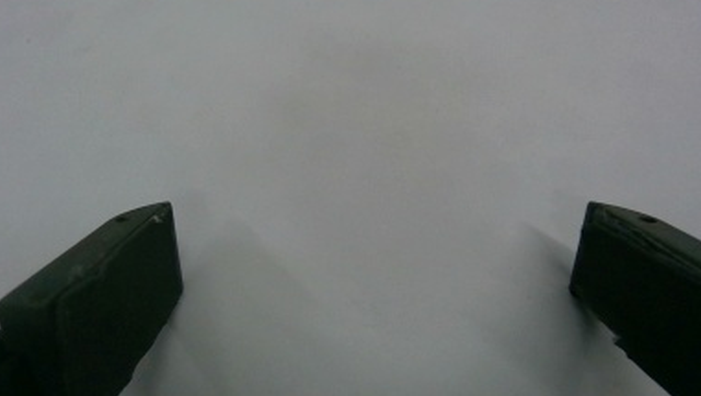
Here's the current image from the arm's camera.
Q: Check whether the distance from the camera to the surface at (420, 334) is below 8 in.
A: yes
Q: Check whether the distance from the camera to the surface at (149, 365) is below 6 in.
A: yes
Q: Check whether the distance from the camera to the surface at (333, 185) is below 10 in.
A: yes
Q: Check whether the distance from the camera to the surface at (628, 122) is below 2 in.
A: no
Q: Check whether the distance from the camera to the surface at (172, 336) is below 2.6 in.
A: no
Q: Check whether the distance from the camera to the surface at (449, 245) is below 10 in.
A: yes
